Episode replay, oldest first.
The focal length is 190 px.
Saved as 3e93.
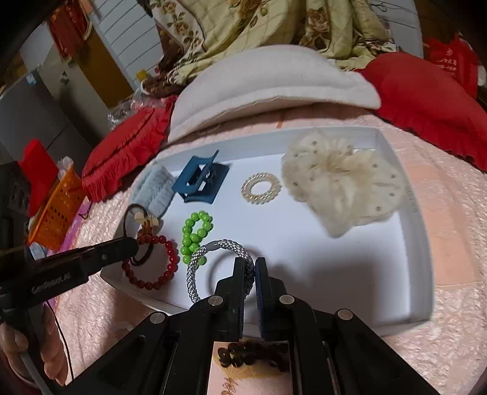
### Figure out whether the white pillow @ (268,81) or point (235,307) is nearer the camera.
point (235,307)

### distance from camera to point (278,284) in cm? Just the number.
9.2

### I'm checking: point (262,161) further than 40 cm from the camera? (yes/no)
no

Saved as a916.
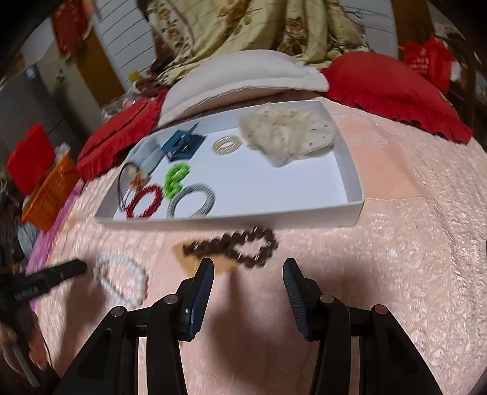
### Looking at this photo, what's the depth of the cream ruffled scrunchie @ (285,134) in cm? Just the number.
19.5

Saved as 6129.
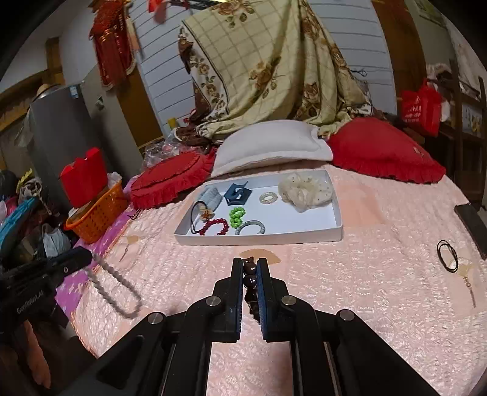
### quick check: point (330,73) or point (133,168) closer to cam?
point (330,73)

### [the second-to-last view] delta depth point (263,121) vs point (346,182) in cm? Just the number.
4.0

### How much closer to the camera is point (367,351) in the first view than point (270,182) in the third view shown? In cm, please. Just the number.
43.7

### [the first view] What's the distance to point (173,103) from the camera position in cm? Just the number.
31.8

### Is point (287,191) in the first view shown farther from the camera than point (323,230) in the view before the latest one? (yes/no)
yes

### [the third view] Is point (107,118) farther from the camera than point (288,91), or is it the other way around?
point (107,118)

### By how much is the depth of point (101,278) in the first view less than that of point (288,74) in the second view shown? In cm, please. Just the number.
4.9

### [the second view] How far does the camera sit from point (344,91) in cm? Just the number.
26.9

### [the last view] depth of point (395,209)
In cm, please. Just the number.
29.7

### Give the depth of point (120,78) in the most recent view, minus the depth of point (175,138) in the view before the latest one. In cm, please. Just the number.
65.5

